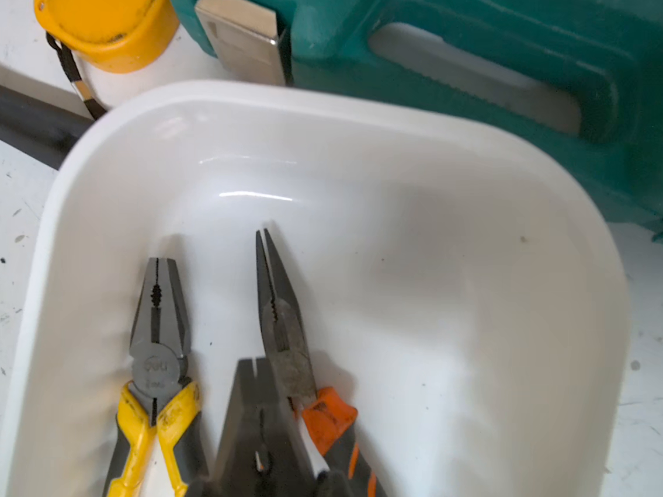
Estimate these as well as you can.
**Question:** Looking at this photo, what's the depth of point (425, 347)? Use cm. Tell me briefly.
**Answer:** About 17.5 cm from the camera.

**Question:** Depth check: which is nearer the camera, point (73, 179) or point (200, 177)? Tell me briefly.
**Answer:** Point (73, 179) is in front.

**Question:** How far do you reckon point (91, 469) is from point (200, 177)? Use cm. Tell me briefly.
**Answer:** Roughly 12.4 cm in a straight line.

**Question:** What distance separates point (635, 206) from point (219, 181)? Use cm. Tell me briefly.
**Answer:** The distance is about 14.6 cm.

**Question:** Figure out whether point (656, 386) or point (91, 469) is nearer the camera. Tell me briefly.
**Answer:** Point (91, 469), I think.

